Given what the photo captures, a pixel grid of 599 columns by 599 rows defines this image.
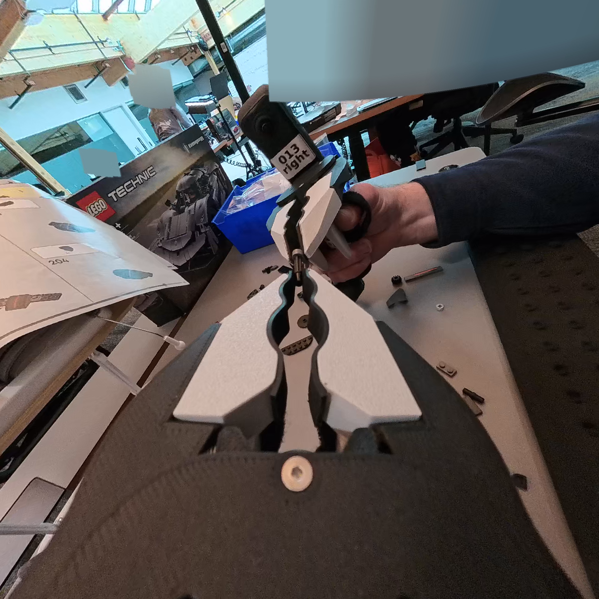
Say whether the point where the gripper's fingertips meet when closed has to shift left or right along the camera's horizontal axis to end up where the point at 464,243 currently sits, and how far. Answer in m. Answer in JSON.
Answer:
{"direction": "right", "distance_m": 0.231}

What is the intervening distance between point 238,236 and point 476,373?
503mm

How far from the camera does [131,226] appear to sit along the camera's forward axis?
0.442 m

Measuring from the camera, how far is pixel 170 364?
78mm

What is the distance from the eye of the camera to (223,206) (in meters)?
0.610

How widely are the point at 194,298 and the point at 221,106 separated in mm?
3146

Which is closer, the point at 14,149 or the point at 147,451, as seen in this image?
the point at 147,451

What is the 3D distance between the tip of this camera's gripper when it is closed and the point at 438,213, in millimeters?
217

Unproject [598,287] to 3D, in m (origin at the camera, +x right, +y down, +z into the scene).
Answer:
(0.268, -0.011, 0.225)

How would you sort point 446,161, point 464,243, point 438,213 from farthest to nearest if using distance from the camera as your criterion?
point 446,161, point 464,243, point 438,213

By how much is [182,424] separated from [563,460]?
0.241 metres

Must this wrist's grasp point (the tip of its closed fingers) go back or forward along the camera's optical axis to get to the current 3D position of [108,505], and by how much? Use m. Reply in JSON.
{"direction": "back", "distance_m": 0.103}

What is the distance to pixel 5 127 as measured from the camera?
448.6 cm

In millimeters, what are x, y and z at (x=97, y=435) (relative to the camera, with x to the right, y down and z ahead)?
(-306, 206, 381)

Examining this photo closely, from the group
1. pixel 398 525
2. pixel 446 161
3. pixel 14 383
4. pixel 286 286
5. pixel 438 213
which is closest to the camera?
pixel 398 525

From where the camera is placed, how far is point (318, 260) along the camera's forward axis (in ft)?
0.735

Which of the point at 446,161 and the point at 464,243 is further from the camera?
the point at 446,161

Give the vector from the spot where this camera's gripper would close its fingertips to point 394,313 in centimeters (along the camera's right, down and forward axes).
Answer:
(12.1, 3.3, 16.8)

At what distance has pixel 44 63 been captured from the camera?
4432 millimetres

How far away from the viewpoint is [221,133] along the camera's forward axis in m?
2.775

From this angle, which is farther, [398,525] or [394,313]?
[394,313]

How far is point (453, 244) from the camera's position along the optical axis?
359mm

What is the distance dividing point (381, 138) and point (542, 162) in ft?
5.950

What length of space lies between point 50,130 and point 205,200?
697.3 cm

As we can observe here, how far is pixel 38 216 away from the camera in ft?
0.930

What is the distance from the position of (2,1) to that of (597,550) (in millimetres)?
6301

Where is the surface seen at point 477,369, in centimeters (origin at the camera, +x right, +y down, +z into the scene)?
(16.7, 6.6, 23.7)
